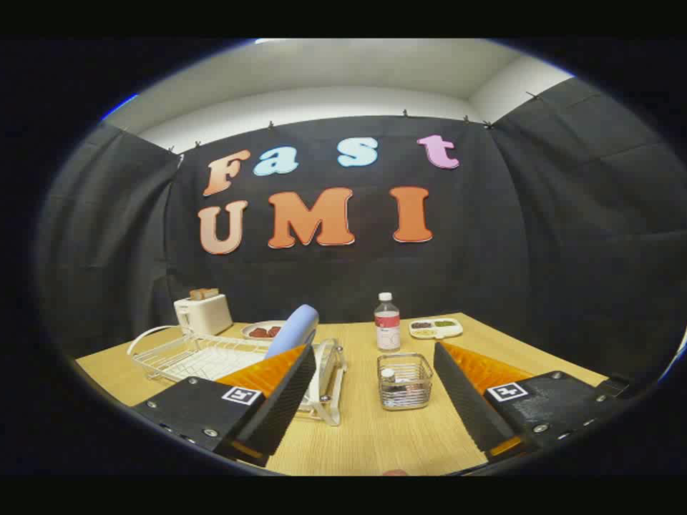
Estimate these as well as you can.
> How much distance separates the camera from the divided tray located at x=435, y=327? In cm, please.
66.4
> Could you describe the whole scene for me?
A two-fingered gripper with orange and black jaws reaches over a light wooden table holding a toaster, a white dish rack, a bottle, a small wire basket and some plates of food. Behind the table hangs a black curtain with large colourful letters on it. The view is rounded, as if through a fisheye lens.
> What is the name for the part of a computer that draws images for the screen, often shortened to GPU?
Graphics processing unit
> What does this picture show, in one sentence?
It shows a gripper's view of a wooden table set with kitchen items in front of a black backdrop with big colourful letters.
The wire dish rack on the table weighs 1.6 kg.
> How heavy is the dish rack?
1.6 kg
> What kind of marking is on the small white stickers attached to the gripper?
Black-and-white square marker patterns
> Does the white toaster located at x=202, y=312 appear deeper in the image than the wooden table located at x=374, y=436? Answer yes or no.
Yes.
